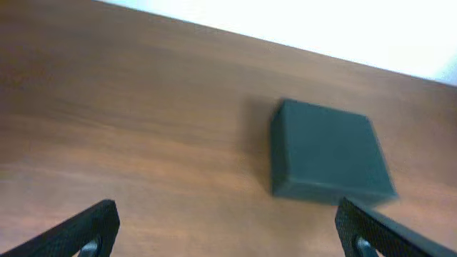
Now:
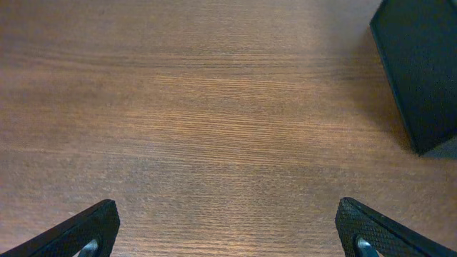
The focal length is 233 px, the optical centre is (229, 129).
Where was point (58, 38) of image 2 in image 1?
[85, 104]
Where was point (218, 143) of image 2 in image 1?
[177, 181]
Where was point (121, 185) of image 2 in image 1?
[125, 199]
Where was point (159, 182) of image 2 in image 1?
[145, 199]
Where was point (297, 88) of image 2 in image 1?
[223, 155]
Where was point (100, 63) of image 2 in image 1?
[113, 125]
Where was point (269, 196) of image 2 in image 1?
[199, 210]
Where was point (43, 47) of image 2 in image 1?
[76, 109]
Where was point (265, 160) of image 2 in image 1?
[200, 193]
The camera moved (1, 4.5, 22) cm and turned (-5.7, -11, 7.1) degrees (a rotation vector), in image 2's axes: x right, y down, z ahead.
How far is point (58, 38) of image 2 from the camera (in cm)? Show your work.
In image 1: (85, 104)
Lens distortion: small
With the camera's turn undone = (85, 104) rotated by (5.7, 11, -7.1) degrees = (136, 98)
Shift in x = 136 - 58 = 78 px
Pixels from centre = 136 - 229 = -93 px
Depth = (focal length × move right - pixels from centre × move ahead) / shift = (233 × 1 - (-93) × 22) / 78 = (233 - (-2046)) / 78 = 2279 / 78 = 29.2 cm
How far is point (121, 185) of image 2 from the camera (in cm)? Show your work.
In image 1: (125, 199)
Lens distortion: small
With the camera's turn undone = (125, 199) rotated by (5.7, 11, -7.1) degrees = (184, 180)
Shift in x = 184 - 121 = 63 px
Pixels from centre = 184 - 229 = -45 px
Depth = (focal length × move right - pixels from centre × move ahead) / shift = (233 × 1 - (-45) × 22) / 63 = (233 - (-990)) / 63 = 1223 / 63 = 19.4 cm
